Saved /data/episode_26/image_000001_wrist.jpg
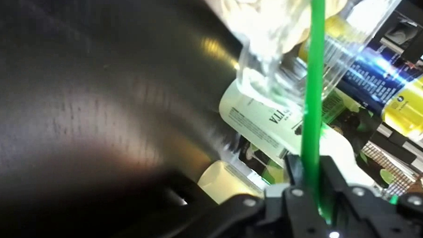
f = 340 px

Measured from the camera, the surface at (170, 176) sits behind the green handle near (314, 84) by 14.9 cm.
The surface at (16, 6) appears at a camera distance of 11.1 cm.
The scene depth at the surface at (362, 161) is 39.3 cm.
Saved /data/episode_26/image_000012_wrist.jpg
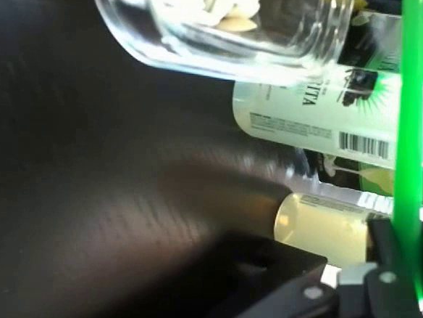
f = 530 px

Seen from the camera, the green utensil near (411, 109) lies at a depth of 14.5 cm.
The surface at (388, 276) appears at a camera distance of 12.0 cm.
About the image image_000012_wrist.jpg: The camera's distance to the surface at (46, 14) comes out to 18.5 cm.
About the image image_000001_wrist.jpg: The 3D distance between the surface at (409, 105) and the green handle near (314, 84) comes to 18.3 cm.
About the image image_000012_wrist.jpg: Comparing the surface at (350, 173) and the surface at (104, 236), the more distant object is the surface at (350, 173).
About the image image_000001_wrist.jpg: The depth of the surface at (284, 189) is 12.9 cm.
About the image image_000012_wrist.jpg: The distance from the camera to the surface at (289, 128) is 26.9 cm.
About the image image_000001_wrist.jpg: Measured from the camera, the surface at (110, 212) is 24.6 cm away.
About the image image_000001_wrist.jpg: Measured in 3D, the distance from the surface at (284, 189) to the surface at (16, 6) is 10.6 cm.
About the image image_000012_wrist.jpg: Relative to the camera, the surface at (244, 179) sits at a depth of 32.3 cm.
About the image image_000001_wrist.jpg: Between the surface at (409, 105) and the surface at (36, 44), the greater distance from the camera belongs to the surface at (409, 105).
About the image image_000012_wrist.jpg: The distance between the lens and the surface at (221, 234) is 31.2 cm.
